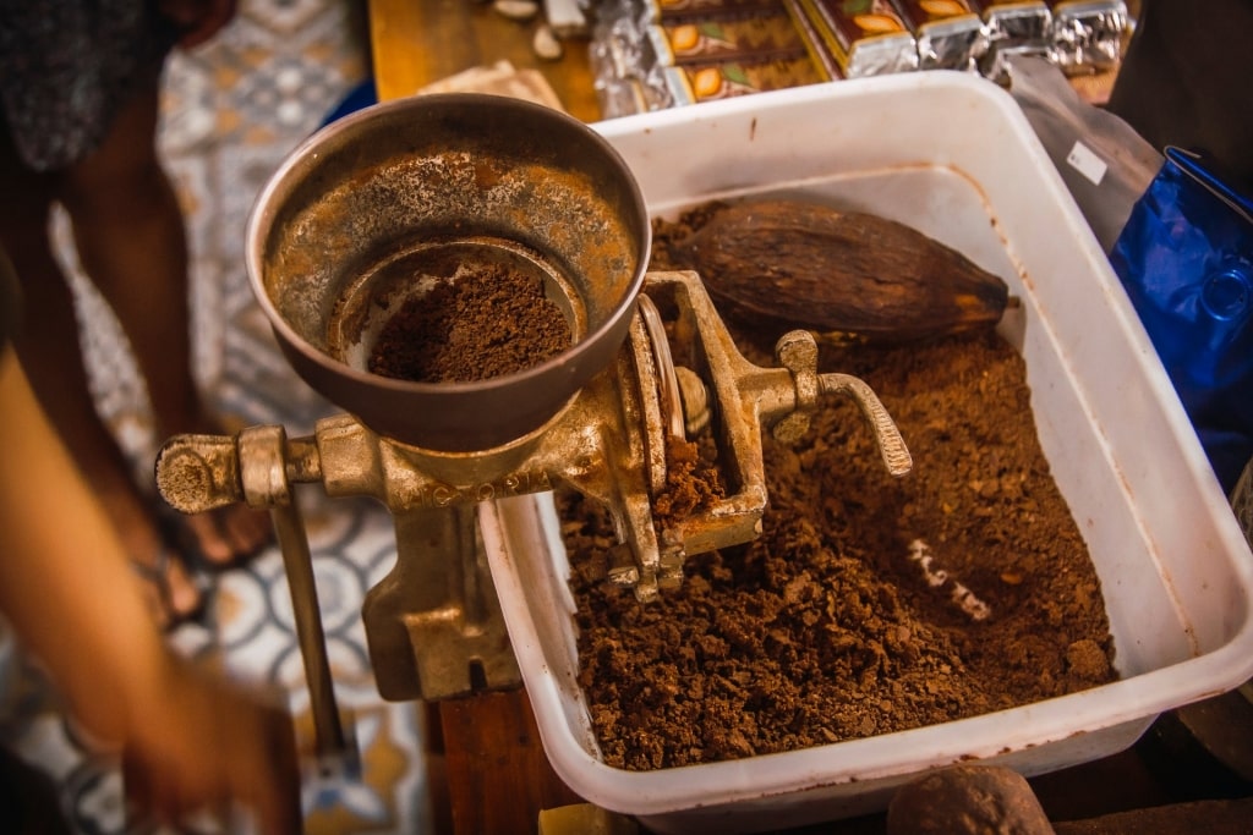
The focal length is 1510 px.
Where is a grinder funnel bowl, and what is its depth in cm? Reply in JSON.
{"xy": [420, 232], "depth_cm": 54.3}
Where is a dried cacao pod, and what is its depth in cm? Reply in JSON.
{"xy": [837, 274], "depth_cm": 70.3}
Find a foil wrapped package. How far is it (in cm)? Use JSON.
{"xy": [727, 39], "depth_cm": 85.1}
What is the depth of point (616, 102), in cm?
88.1
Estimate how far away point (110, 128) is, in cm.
88.4
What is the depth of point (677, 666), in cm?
61.7
